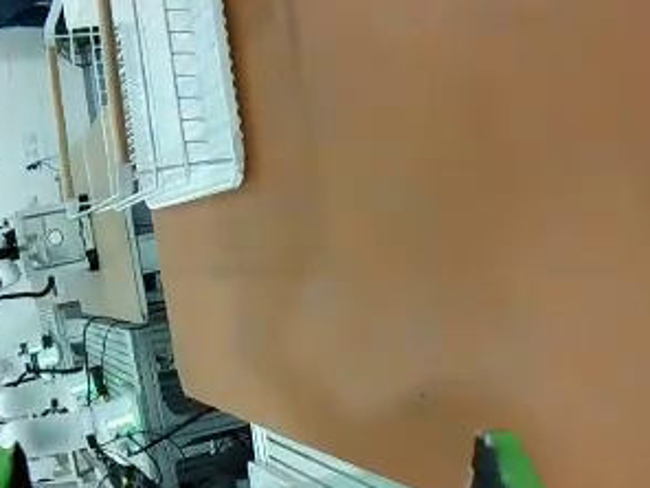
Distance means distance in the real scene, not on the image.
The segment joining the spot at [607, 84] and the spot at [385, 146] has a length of 24.2 cm.
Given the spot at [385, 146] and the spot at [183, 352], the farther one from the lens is the spot at [183, 352].
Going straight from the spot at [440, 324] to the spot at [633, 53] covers 26.3 cm.
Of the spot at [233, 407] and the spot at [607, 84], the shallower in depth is the spot at [607, 84].
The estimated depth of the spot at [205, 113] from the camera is 86.3 cm.
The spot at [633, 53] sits 37.9 cm from the camera.
